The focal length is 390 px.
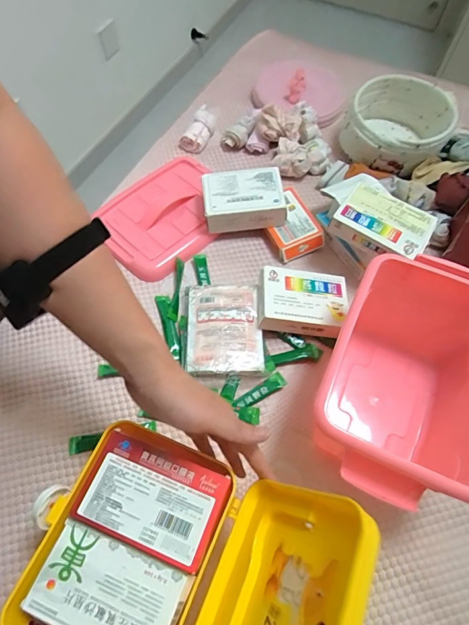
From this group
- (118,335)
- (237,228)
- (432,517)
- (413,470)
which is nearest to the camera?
(118,335)

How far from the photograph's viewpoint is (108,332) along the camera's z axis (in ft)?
1.119

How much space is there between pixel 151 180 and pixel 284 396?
0.494 meters

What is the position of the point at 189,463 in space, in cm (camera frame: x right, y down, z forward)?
(-4.6, 15.6, 39.8)

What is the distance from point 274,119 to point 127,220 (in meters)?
0.352

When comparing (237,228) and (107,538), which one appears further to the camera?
(237,228)

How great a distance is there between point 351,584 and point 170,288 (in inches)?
19.82

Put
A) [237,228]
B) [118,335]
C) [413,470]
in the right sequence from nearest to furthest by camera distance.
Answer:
[118,335] < [413,470] < [237,228]

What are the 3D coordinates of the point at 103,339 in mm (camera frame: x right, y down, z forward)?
(-116, 24, 345)

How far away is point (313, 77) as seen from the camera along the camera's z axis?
88.8 centimetres

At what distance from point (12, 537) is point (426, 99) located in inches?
40.42

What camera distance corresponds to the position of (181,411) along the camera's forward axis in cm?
34.3

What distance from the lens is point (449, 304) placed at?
508 mm

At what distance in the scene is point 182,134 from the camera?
2.684 ft

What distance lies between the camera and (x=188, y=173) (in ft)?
2.552

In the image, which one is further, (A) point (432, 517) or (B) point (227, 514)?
(A) point (432, 517)

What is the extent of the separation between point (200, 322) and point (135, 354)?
25.9 centimetres

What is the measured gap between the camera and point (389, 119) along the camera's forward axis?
870 millimetres

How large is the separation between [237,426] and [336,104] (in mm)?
835

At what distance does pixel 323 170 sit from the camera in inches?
31.08

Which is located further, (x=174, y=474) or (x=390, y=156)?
(x=390, y=156)

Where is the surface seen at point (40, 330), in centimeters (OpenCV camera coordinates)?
(-31.5, 3.0, 62.9)

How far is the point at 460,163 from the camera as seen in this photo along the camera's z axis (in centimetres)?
75.1
